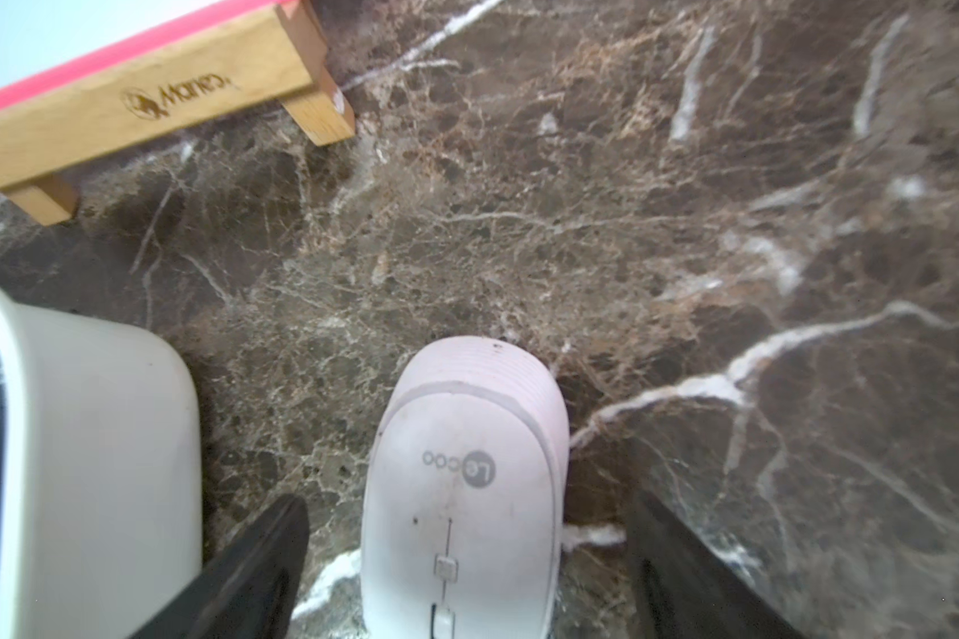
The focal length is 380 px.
How far am I from the large white mouse at pixel (465, 488), measured at the fingertips in metres? Just the number. -> 0.009
